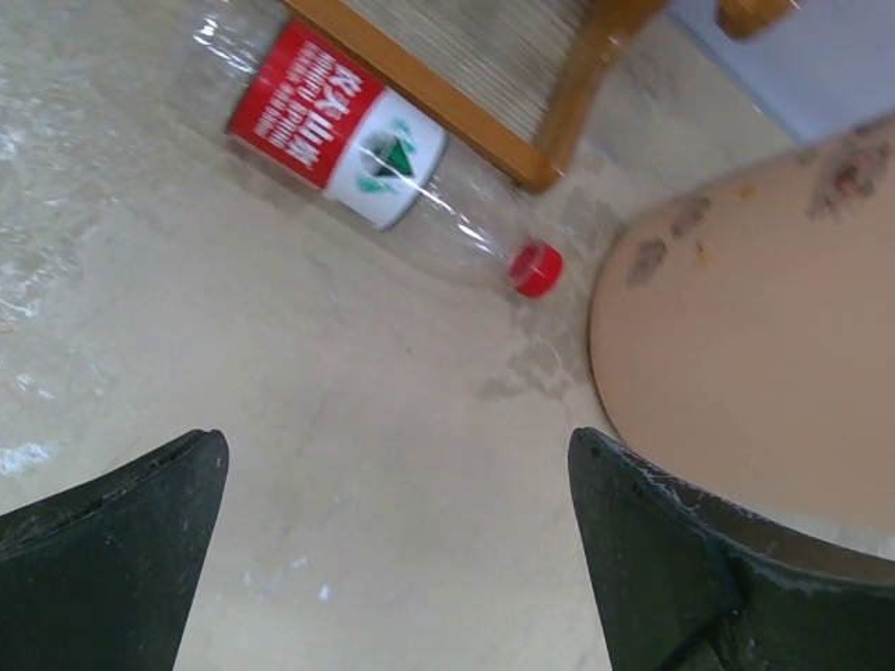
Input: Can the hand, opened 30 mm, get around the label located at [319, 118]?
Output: No
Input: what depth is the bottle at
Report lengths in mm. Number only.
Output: 259
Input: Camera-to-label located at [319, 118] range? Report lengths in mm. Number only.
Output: 267
